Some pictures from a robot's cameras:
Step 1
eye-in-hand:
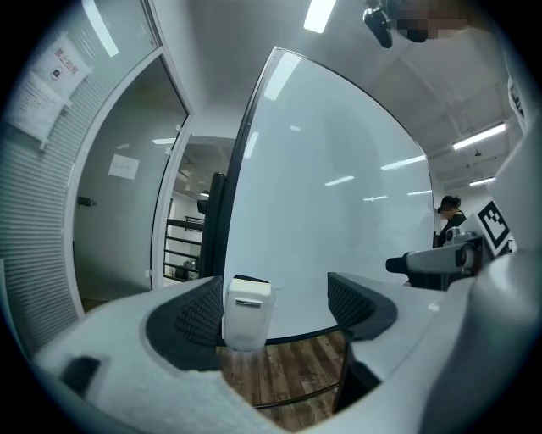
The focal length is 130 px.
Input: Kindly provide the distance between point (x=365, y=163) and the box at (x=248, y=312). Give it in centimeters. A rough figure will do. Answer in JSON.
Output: {"result_cm": 43}
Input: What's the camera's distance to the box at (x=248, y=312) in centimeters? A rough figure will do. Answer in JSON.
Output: {"result_cm": 14}
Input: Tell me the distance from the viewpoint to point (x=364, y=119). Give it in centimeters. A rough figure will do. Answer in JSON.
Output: {"result_cm": 32}
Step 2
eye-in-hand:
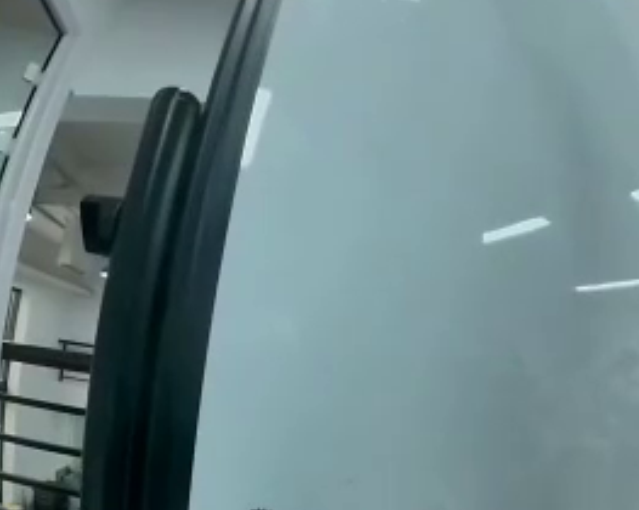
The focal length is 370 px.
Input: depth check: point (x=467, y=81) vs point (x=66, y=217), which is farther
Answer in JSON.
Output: {"result": "point (x=66, y=217)"}
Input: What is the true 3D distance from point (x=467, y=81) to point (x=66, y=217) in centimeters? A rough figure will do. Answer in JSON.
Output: {"result_cm": 438}
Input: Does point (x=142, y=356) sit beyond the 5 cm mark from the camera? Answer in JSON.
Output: {"result": true}
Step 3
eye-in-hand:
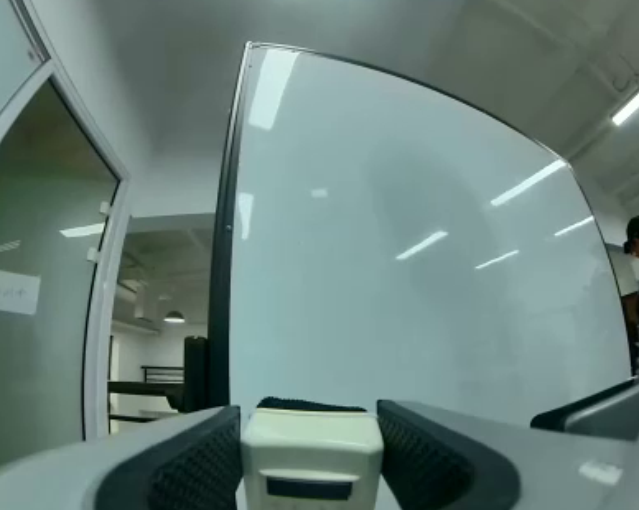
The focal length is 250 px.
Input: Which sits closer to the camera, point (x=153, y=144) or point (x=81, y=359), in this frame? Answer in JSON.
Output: {"result": "point (x=81, y=359)"}
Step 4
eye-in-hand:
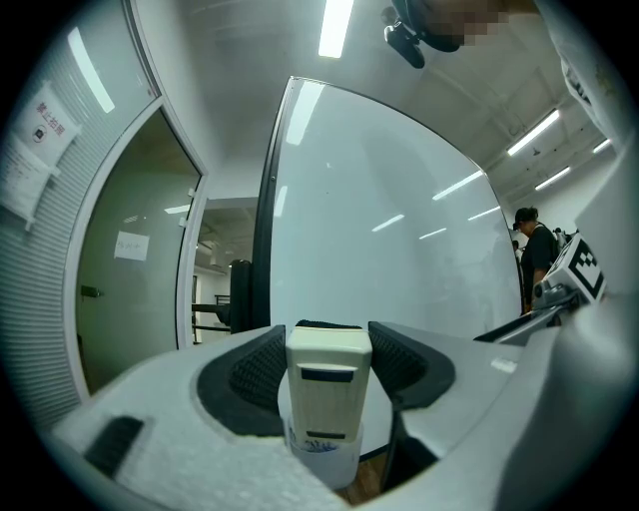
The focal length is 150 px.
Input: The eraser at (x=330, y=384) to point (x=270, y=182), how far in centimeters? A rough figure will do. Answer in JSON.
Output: {"result_cm": 22}
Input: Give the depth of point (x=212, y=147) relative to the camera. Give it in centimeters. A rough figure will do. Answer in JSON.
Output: {"result_cm": 126}
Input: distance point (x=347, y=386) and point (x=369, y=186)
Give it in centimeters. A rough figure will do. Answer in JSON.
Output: {"result_cm": 25}
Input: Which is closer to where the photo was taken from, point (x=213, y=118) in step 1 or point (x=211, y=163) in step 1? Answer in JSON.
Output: {"result": "point (x=213, y=118) in step 1"}
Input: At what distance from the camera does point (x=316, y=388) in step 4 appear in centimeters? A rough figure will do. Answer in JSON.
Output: {"result_cm": 7}
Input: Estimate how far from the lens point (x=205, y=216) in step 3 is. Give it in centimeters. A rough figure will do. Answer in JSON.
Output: {"result_cm": 163}
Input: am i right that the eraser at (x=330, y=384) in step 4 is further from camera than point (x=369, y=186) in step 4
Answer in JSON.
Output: {"result": false}
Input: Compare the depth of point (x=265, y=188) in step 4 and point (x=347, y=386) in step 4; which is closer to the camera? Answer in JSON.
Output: {"result": "point (x=347, y=386) in step 4"}
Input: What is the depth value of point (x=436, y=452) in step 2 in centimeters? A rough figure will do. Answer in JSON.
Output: {"result_cm": 15}
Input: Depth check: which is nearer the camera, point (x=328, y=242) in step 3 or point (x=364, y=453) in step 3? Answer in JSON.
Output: {"result": "point (x=364, y=453) in step 3"}
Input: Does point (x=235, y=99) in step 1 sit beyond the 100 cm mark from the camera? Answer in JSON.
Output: {"result": true}
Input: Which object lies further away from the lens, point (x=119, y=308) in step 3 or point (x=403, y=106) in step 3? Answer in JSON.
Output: {"result": "point (x=119, y=308) in step 3"}
